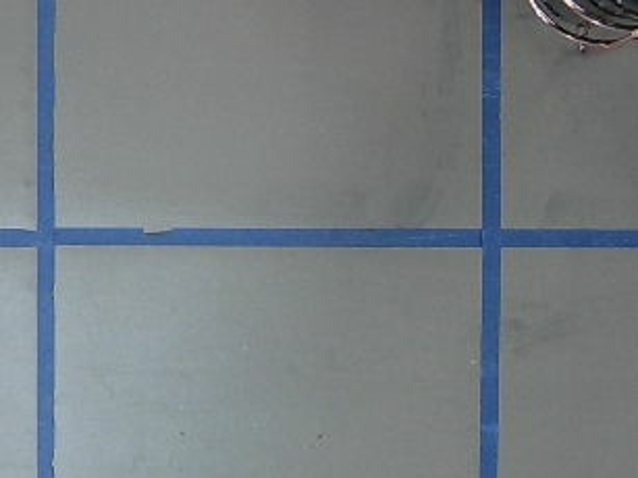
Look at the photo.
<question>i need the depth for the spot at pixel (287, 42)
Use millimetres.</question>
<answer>515 mm</answer>
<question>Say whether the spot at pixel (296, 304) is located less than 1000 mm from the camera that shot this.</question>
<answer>Yes</answer>
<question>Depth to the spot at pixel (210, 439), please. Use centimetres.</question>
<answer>53.8 cm</answer>
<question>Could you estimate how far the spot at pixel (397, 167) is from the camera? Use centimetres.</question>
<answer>51.7 cm</answer>
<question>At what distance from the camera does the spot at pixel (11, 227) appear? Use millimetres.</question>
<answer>536 mm</answer>
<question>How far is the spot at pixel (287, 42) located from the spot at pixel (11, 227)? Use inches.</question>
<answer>7.2 in</answer>
